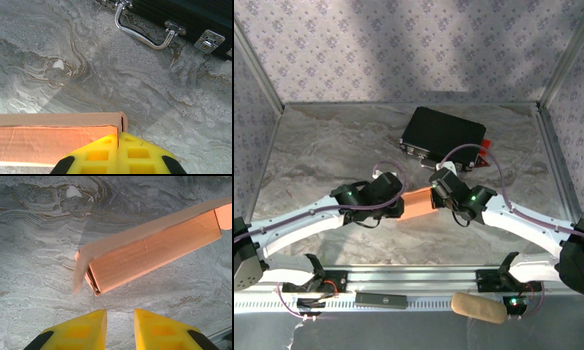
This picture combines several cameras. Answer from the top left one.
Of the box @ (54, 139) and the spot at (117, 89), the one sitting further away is the spot at (117, 89).
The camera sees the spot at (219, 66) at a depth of 8.6 inches.
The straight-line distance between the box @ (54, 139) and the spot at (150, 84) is 6.2 inches.
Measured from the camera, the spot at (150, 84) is 8.8 inches away.
